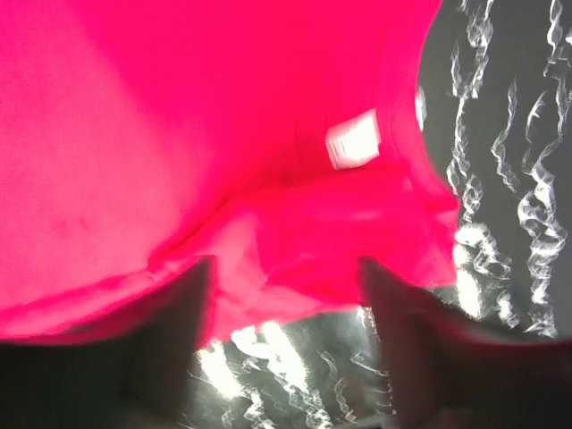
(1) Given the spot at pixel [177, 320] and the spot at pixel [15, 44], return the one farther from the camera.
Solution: Between the spot at pixel [177, 320] and the spot at pixel [15, 44], the greater distance from the camera belongs to the spot at pixel [15, 44].
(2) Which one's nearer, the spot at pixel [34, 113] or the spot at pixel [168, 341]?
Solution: Between the spot at pixel [34, 113] and the spot at pixel [168, 341], the one that comes first in depth is the spot at pixel [168, 341].
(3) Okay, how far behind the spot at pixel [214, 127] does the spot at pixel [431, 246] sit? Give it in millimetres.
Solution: Relative to the spot at pixel [214, 127], the spot at pixel [431, 246] is further back by 48 millimetres.
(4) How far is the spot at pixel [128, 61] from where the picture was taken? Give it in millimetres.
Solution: The depth of the spot at pixel [128, 61] is 202 millimetres.
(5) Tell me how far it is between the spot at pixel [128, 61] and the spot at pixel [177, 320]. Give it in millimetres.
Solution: The distance separating the spot at pixel [128, 61] and the spot at pixel [177, 320] is roughly 170 millimetres.
